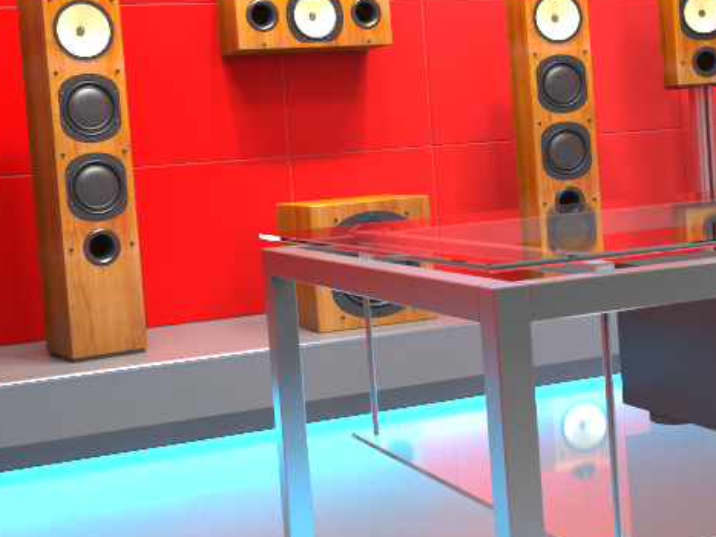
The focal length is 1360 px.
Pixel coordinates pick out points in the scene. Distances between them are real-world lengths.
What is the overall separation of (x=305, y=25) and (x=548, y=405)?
2.94 metres

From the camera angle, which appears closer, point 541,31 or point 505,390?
point 505,390

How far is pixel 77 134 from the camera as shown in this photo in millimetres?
3682

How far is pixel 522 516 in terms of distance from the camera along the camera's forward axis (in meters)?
0.87

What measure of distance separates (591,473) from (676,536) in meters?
0.20

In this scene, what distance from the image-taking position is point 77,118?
3677 mm

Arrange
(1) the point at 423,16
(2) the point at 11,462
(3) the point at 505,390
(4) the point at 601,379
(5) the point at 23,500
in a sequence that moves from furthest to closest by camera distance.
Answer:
(1) the point at 423,16, (4) the point at 601,379, (2) the point at 11,462, (5) the point at 23,500, (3) the point at 505,390

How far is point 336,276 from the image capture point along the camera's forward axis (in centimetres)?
115

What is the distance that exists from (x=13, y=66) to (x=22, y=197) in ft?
1.27

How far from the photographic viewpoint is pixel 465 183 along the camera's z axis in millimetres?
4656

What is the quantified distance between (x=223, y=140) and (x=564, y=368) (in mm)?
1297

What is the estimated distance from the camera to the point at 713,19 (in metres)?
4.32

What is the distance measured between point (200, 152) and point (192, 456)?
1.13 metres

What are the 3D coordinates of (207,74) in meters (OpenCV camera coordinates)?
(-0.47, -0.61, 4.35)

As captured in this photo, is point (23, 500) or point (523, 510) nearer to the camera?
point (523, 510)

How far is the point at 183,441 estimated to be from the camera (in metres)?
3.79

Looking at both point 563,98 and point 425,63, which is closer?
point 563,98

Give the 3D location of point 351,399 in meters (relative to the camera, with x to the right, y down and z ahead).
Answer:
(-0.01, 0.37, 3.94)

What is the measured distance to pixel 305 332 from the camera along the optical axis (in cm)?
393

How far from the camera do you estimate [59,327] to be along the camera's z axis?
378 centimetres

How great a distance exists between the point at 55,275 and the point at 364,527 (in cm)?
136

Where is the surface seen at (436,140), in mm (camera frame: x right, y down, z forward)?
(266, -435, 4613)

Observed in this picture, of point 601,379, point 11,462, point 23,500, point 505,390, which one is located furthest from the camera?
point 601,379
